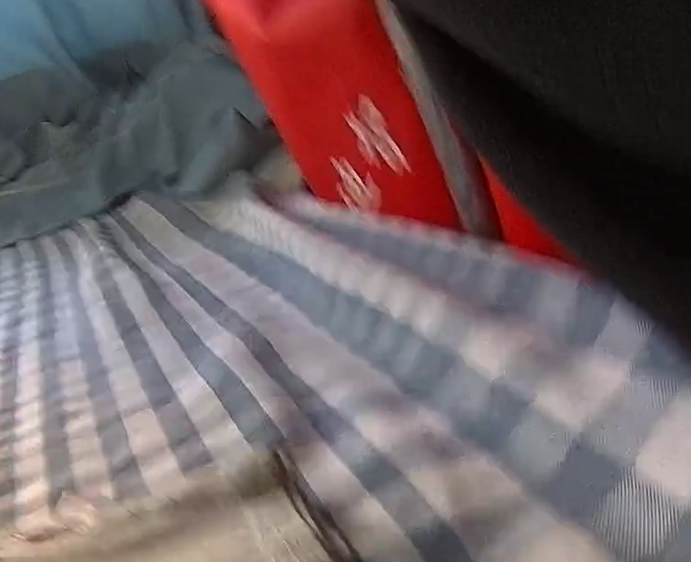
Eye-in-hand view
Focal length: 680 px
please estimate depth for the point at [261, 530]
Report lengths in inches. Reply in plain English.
From the lens, the point at [261, 530] is about 8.1 inches away.

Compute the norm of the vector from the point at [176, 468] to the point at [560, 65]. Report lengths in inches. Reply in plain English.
From the point at [176, 468] to the point at [560, 65] it is 8.6 inches.

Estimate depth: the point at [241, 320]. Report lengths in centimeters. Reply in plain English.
The estimated depth of the point at [241, 320] from the camera is 43.0 centimeters.

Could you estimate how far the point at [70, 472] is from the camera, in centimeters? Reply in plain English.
The estimated depth of the point at [70, 472] from the camera is 29.1 centimeters.

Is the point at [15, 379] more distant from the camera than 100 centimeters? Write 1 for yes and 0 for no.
0

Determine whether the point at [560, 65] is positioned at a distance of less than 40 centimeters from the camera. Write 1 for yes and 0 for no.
1

